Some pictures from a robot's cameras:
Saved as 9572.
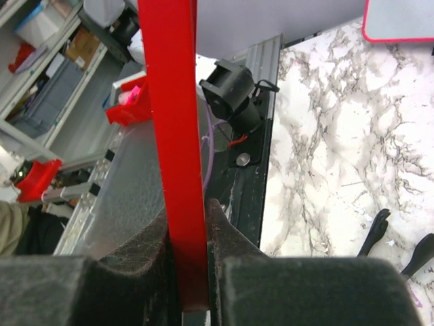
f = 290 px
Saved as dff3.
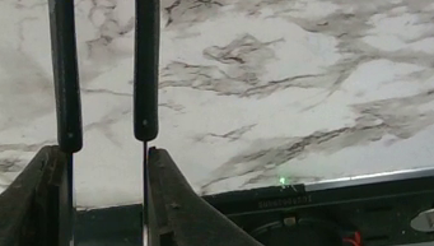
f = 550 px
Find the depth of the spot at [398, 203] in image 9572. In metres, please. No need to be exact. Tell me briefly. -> That's 0.4m.
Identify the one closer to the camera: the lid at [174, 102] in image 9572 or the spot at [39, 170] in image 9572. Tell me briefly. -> The lid at [174, 102] in image 9572, it seems.
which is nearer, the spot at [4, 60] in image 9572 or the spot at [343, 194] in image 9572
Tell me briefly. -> The closer one is the spot at [343, 194] in image 9572.
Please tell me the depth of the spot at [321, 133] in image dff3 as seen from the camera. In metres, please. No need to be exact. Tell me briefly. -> The spot at [321, 133] in image dff3 sits about 0.3m away.
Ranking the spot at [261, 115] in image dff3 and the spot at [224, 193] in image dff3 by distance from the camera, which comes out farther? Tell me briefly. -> The spot at [224, 193] in image dff3 is the more distant one.
